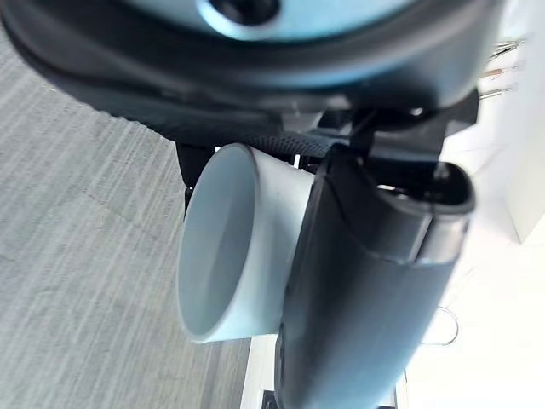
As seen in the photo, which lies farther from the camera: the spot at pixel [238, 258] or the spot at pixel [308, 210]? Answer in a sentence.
I'd go with the spot at pixel [238, 258].
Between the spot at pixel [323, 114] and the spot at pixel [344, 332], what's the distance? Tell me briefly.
Around 5.6 centimetres.
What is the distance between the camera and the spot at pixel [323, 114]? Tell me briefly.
Close to 6.2 centimetres.
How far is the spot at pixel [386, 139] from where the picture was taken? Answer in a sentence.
The camera is 6.0 centimetres from the spot at pixel [386, 139].
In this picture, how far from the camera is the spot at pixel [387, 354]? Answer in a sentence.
The spot at pixel [387, 354] sits about 7.2 centimetres away.
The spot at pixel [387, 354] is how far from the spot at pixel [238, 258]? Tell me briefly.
Straight line: 9.1 centimetres.
